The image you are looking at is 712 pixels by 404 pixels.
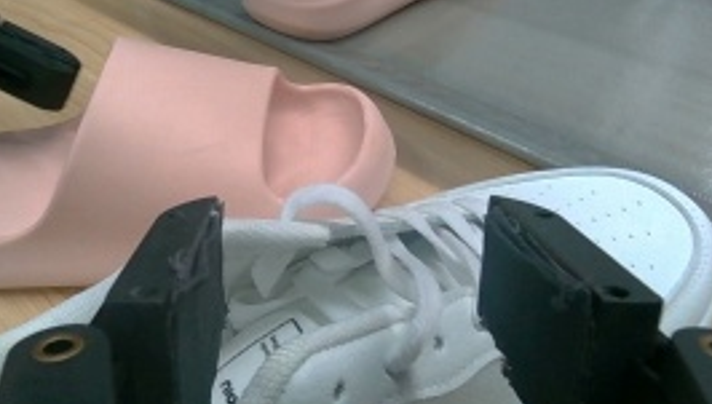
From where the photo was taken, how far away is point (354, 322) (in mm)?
126

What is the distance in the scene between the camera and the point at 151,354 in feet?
0.223

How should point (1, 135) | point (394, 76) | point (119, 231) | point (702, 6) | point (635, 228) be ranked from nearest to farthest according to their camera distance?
1. point (635, 228)
2. point (119, 231)
3. point (1, 135)
4. point (394, 76)
5. point (702, 6)

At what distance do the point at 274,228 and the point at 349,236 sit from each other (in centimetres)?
2.2

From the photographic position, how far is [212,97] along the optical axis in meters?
0.243

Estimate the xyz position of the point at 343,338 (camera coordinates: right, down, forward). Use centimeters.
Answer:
(-0.3, 2.8, 12.1)

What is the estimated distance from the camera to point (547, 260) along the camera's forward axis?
8.4cm

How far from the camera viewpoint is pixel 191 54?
259 millimetres

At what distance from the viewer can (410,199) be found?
295mm

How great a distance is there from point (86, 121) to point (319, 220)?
11.2 cm

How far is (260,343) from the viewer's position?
173 millimetres

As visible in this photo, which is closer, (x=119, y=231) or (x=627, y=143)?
(x=119, y=231)

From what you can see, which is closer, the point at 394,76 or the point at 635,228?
the point at 635,228

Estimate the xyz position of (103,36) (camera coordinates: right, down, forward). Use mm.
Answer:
(-186, -122, 413)

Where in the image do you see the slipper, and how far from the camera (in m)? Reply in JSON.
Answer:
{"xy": [143, 156], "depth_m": 0.217}

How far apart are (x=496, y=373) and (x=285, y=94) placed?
179 mm

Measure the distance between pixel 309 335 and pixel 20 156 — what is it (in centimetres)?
23.8

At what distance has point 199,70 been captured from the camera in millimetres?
250
